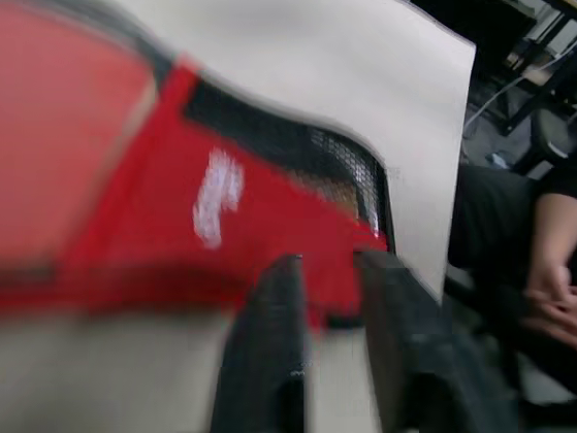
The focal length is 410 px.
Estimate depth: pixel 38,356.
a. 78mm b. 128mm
b
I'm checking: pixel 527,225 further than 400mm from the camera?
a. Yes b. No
a
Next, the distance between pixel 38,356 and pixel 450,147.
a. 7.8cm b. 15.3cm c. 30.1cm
c
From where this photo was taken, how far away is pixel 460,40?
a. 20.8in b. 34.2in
a
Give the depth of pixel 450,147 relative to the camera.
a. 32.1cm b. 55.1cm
a
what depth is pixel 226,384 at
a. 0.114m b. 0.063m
b
